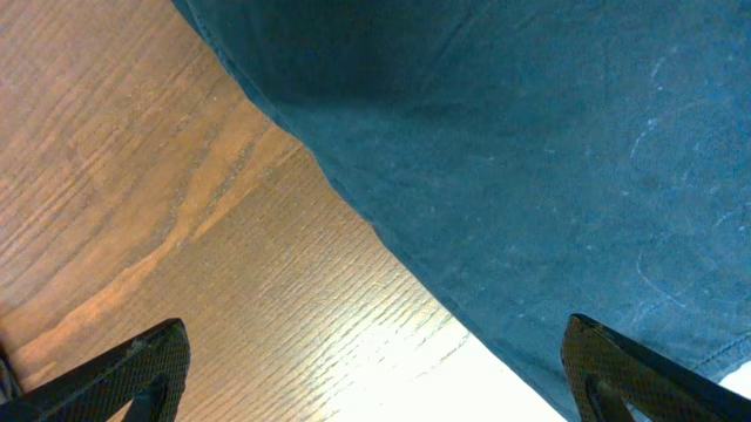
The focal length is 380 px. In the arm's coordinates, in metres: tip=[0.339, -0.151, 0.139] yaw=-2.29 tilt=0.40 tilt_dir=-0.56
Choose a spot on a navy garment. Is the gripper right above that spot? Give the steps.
Navy garment: pixel (522, 128)
Going straight down, the gripper lands at: (388, 255)
Gap right in the image ≈ 0.077 m
Gap up in the image ≈ 0.078 m
Image right, in the arm's axes = (cos(yaw), sin(yaw)) = (cos(-2.29), sin(-2.29)) = (-0.659, -0.752)
Image up, in the arm's axes = (-sin(yaw), cos(yaw)) = (0.752, -0.659)
Move = gap right × image right + gap up × image up = 0.077 × (-0.659, -0.752) + 0.078 × (0.752, -0.659) = (0.008, -0.109) m
Target = tip + move = (0.339, -0.151) + (0.008, -0.109) = (0.347, -0.260) m
Length of the move = √(0.008² + (-0.109)²) = 0.109 m
Lined up (within 0.02 m)? 0.109 ≥ 0.02, so no
